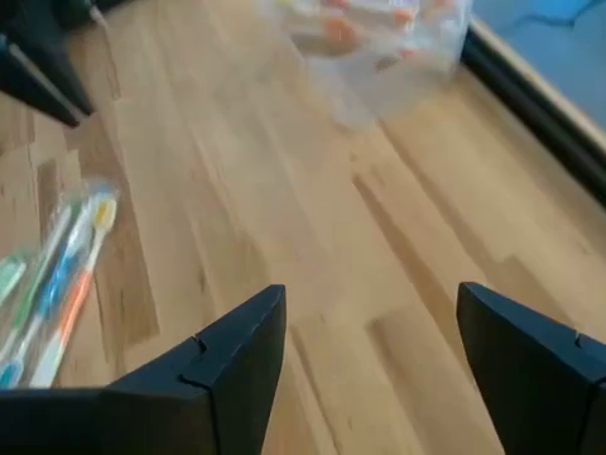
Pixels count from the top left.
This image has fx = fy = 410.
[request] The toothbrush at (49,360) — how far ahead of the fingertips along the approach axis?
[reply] ~14.7cm
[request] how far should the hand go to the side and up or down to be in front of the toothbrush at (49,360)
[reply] Left: 22.4cm / down: 14.0cm
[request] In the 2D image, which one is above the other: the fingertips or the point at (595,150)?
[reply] The point at (595,150)
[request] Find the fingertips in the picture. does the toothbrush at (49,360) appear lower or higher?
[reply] Lower
